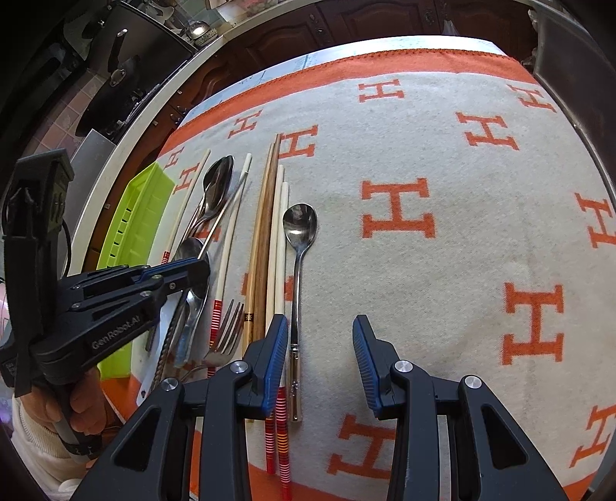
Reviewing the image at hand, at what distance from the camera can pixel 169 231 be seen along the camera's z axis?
9.71 inches

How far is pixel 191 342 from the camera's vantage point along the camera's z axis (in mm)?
174

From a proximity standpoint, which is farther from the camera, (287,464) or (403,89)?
(403,89)

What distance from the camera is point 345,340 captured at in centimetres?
13.0

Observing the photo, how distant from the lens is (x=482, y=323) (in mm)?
102

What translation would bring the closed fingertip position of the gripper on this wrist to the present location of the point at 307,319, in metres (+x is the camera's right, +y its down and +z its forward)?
(-0.008, -0.002, 0.014)

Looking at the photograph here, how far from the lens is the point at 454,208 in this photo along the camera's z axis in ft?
0.420

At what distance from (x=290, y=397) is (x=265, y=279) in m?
0.081

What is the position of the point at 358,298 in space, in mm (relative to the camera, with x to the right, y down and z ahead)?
(23, 20, 135)

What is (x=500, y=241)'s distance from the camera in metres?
0.110

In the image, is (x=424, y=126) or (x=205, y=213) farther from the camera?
(x=205, y=213)

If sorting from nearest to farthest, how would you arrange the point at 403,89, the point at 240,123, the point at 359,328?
the point at 359,328, the point at 403,89, the point at 240,123

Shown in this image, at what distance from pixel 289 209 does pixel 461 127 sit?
0.509 ft

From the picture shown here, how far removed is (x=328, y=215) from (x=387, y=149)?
0.071 meters

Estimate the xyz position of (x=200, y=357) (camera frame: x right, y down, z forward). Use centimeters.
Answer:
(-9.7, 7.6, 16.7)

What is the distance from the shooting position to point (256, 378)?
0.243 ft

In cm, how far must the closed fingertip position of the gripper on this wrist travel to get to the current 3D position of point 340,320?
1.3

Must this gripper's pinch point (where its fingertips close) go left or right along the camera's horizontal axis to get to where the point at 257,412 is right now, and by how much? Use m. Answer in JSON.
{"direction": "left", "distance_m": 0.021}

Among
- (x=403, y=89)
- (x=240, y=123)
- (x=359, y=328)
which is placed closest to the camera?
(x=359, y=328)

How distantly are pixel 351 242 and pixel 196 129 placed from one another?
0.379 m

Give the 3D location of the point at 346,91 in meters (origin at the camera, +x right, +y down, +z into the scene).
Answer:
(0.030, -0.188, 0.208)

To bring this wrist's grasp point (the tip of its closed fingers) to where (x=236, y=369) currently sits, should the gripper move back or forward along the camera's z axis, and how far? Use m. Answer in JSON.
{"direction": "back", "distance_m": 0.053}

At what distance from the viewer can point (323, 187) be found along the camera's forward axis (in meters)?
0.172

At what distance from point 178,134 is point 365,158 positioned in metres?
0.436

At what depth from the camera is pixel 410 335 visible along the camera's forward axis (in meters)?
0.117

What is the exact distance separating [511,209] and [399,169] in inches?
3.31

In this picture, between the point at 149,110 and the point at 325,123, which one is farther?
the point at 149,110
